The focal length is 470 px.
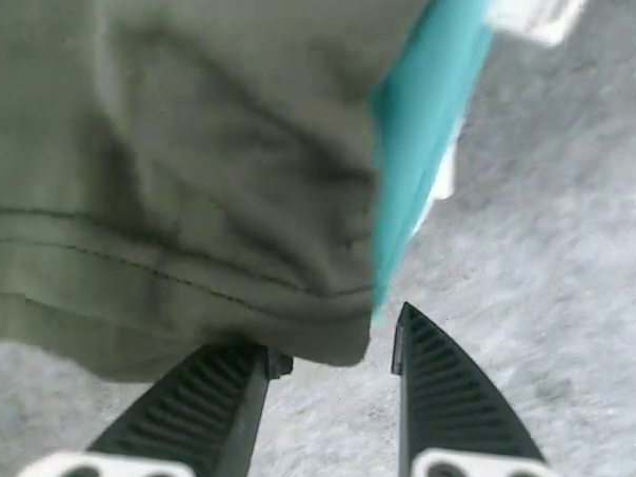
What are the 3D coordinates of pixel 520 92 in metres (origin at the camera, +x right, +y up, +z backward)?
(0.057, 0.041, -0.133)

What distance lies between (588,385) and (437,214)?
0.296 feet

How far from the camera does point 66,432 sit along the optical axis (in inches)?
7.34

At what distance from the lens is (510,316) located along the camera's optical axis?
0.534 ft

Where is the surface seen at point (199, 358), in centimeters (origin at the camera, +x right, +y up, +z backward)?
(-2.6, -2.7, -10.7)

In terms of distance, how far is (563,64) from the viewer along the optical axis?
13.0cm

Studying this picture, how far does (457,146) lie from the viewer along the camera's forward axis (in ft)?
0.46

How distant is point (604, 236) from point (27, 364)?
20.3 cm

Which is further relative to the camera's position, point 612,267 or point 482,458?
point 612,267

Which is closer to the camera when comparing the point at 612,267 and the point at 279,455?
the point at 612,267

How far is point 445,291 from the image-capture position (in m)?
0.16

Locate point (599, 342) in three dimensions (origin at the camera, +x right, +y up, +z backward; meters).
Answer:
(0.099, -0.037, -0.166)

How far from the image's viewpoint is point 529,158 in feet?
0.46

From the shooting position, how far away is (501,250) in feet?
0.50

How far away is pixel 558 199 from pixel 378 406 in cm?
9.8

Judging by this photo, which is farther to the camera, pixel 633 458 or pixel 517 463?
pixel 633 458

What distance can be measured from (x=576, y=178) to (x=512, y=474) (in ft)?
0.33

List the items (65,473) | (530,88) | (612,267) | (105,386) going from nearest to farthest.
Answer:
(65,473), (530,88), (612,267), (105,386)

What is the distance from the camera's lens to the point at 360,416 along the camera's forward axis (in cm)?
18.3

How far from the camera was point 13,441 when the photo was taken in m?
0.19

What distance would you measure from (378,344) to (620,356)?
8.6cm

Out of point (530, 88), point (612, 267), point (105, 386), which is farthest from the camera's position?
point (105, 386)

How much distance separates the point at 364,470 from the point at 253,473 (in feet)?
0.15
